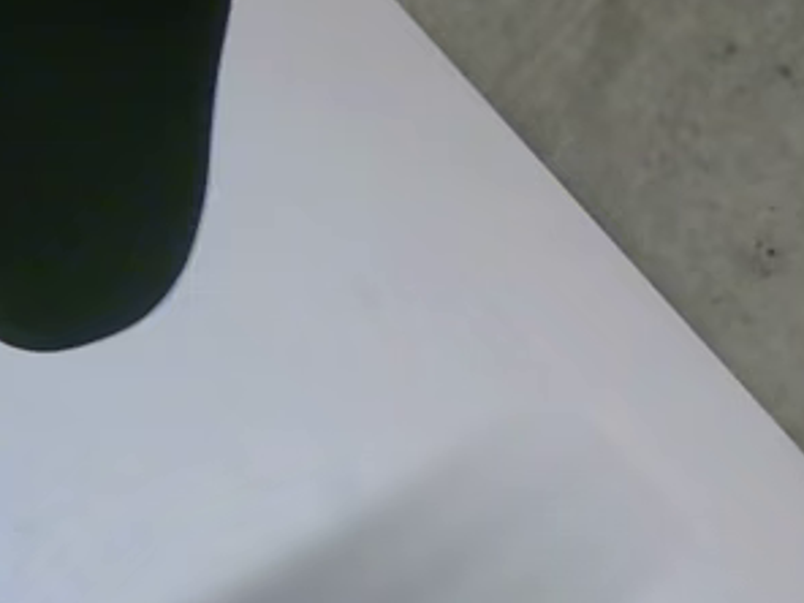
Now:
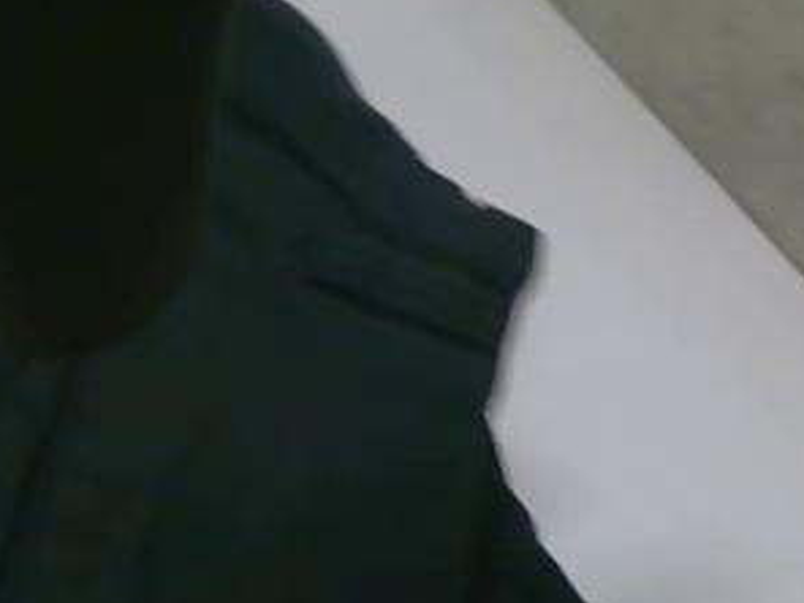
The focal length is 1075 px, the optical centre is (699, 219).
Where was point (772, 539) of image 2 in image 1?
[344, 225]
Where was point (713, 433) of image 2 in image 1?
[290, 135]
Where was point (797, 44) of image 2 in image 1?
out of view
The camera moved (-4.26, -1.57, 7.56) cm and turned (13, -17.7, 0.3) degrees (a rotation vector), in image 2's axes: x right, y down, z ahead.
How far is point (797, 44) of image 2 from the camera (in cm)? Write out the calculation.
Same point in image 1: out of view, so can't triangulate
Depth by eye ≈ 76.4 cm
